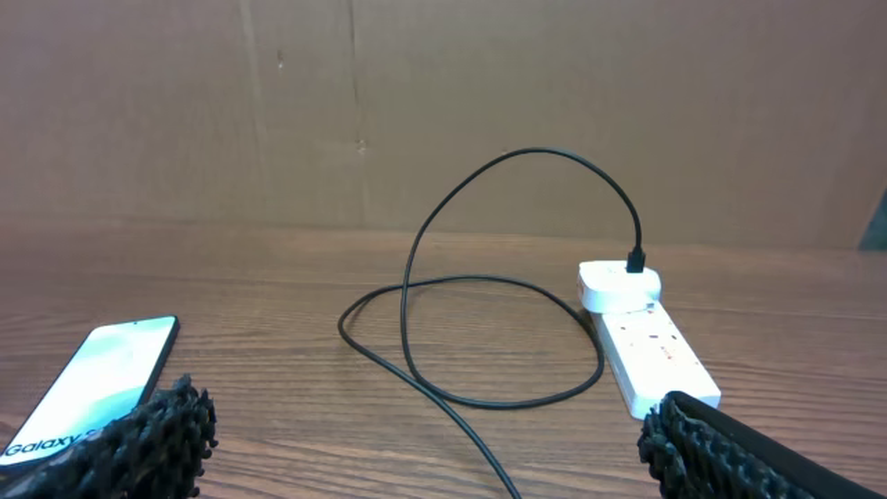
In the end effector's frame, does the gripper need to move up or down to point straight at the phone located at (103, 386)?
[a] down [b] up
a
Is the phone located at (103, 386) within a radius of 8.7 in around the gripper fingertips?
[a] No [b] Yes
a
